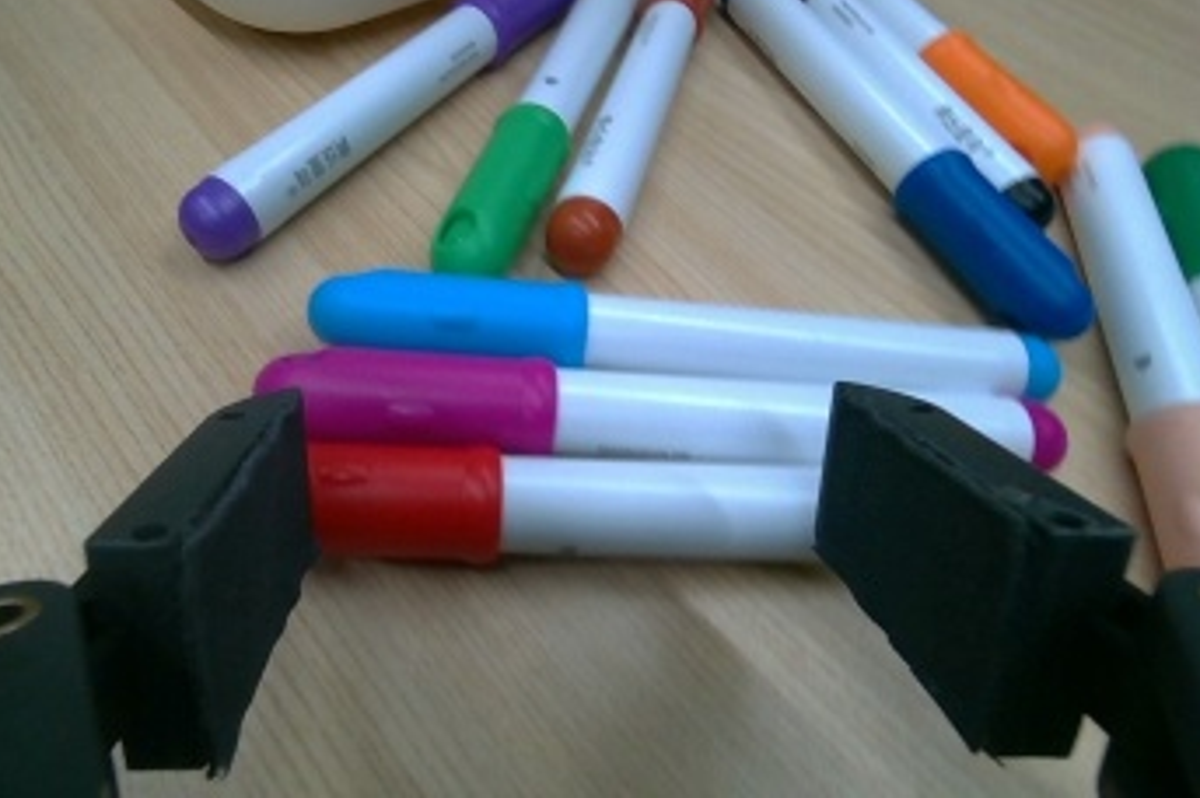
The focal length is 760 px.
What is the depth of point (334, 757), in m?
0.104
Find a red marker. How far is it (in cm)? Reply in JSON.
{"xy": [558, 505], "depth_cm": 11.5}
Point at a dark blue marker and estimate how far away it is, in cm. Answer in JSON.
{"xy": [918, 152], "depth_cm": 17.3}
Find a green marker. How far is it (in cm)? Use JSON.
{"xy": [516, 176], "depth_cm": 15.4}
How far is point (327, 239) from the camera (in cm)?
15.6
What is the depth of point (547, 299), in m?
0.134
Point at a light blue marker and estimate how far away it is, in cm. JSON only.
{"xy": [673, 330], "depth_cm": 13.5}
